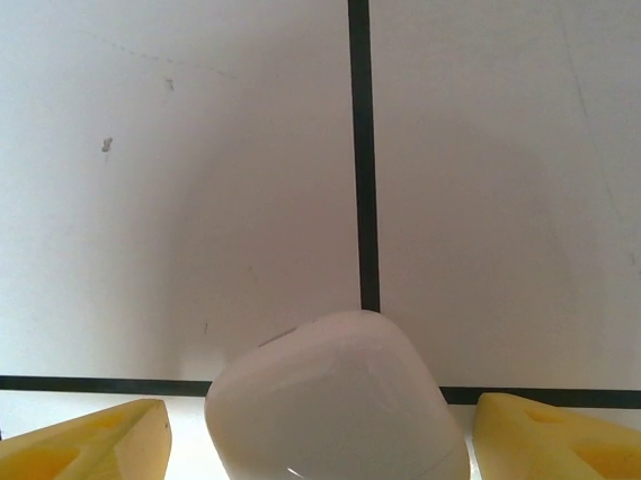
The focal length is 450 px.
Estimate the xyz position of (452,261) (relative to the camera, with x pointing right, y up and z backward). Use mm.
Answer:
(26, -4, -88)

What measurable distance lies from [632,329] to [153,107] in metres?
0.105

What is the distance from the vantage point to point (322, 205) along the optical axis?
0.298ft

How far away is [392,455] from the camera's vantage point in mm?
80

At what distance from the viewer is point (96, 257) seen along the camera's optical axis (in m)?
0.101

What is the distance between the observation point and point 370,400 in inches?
3.14

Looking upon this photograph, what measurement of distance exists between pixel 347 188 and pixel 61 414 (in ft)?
0.300

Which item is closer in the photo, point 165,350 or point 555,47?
point 555,47

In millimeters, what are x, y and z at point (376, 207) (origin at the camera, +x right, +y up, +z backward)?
(11, 6, -89)

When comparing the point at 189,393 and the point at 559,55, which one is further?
the point at 189,393

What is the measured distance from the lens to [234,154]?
0.303ft

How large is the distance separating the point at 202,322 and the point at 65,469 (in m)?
0.041

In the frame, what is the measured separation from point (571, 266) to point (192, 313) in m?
0.079

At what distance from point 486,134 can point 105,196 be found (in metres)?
0.081

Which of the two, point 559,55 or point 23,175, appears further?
point 23,175

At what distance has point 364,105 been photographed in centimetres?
8.7

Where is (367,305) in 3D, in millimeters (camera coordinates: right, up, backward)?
(10, -14, -92)

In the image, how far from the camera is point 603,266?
84 mm

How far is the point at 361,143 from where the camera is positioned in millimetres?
88

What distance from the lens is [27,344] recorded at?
10.7 cm
